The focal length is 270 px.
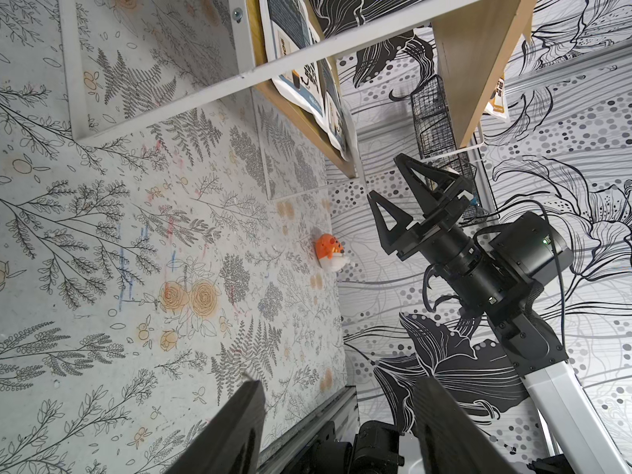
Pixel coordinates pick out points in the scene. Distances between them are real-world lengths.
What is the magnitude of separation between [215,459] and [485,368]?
79.5cm

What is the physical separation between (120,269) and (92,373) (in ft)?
0.245

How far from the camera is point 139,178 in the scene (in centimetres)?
27.1

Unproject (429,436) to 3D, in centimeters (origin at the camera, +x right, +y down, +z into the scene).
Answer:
(3.0, 5.0, 6.9)

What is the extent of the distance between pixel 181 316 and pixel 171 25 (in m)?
0.336

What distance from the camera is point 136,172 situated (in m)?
0.270

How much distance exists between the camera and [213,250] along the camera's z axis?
344 millimetres

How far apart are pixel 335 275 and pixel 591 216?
0.688m

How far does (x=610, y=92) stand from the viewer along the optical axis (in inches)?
26.98

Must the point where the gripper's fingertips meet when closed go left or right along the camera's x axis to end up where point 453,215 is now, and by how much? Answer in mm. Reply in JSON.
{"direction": "right", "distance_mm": 154}

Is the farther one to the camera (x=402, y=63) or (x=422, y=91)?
(x=422, y=91)

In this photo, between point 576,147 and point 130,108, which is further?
point 576,147

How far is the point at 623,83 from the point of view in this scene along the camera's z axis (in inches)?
26.65

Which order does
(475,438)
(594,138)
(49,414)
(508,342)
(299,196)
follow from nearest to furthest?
(475,438) < (49,414) < (508,342) < (299,196) < (594,138)

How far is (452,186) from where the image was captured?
1.000 feet

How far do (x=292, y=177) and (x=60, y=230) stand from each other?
447 millimetres

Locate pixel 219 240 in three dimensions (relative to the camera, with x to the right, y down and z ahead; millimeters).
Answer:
(-123, 4, 357)

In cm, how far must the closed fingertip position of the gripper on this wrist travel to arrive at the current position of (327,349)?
56.3

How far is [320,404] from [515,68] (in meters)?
0.972

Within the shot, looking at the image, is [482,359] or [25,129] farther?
[482,359]

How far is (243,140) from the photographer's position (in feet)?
1.497

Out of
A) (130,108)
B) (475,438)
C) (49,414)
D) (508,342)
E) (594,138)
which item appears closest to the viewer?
(475,438)

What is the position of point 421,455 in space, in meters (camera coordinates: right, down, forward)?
(0.032, 0.062, 0.078)

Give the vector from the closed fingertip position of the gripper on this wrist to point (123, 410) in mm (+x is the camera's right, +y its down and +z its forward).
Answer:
(-158, 77, 127)

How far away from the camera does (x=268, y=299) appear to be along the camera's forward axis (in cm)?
43.4

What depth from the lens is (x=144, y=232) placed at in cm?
26.5

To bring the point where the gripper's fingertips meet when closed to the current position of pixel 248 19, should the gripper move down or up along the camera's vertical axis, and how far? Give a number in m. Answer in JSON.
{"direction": "up", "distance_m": 0.177}
